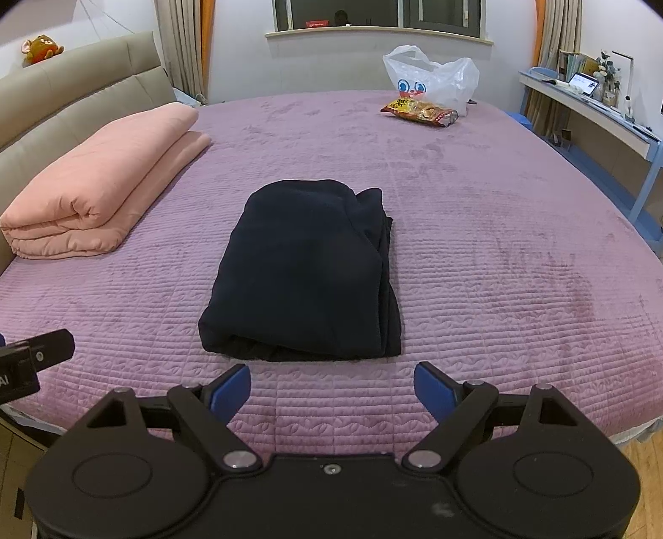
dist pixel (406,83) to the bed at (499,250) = 40.9 inches.
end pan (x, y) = No end pan in this image.
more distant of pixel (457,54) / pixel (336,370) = Pixel (457,54).
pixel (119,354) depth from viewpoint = 15.0 inches.
